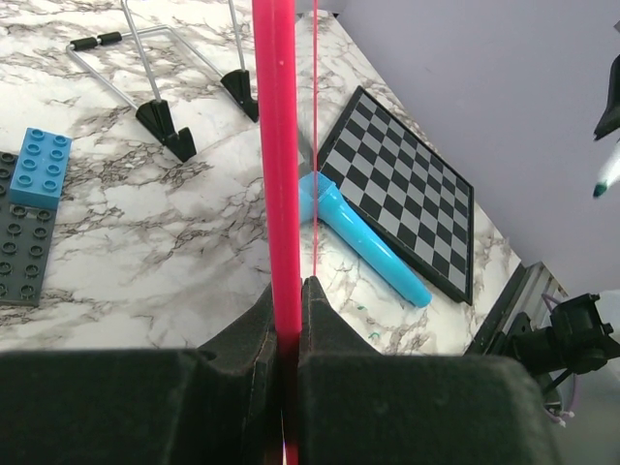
Q: What distance is pixel (x=585, y=260) from the camera at?
1) 77cm 2) 147cm
A: 1)
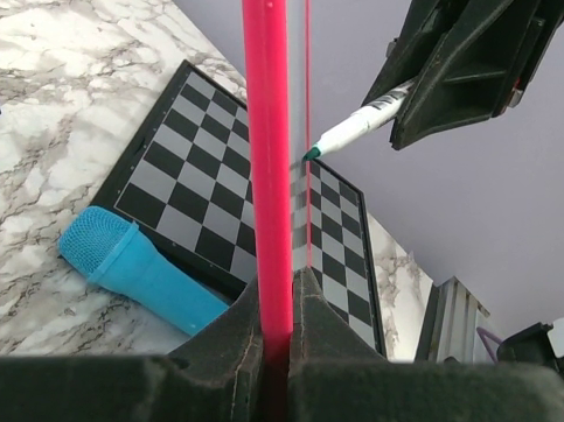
Q: What distance is pixel (x=447, y=68) from the camera at?
1) 19cm 2) 12cm 3) 8cm
A: 1)
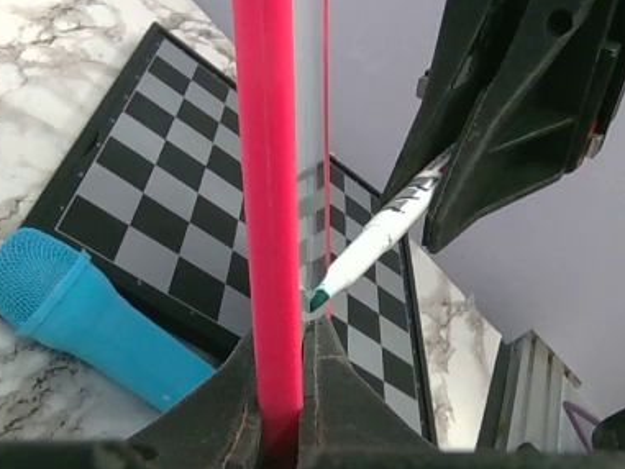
Q: What distance is pixel (x=455, y=123) from the camera at?
1) 11cm 2) 21cm
A: 2)
